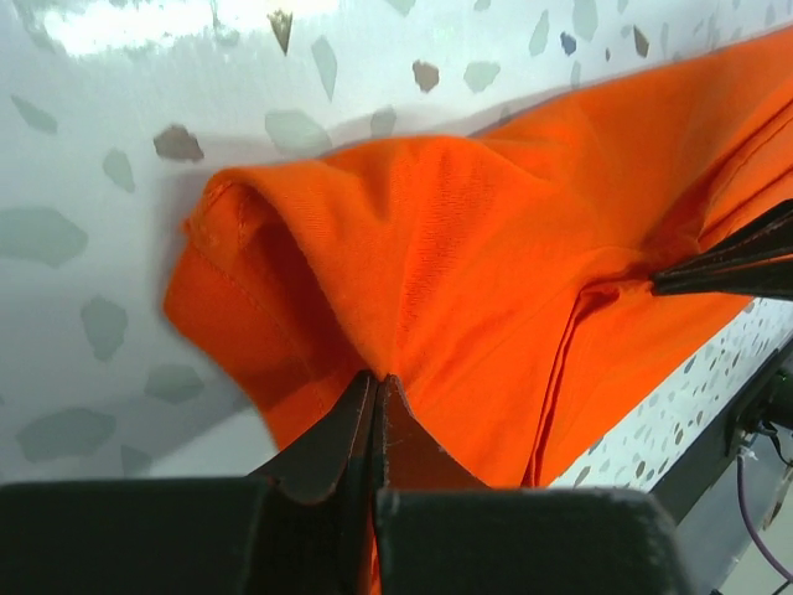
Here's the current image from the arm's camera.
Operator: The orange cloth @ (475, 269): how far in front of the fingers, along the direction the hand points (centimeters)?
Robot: 4.5cm
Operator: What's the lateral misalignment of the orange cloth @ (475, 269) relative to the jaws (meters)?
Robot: 0.034m right
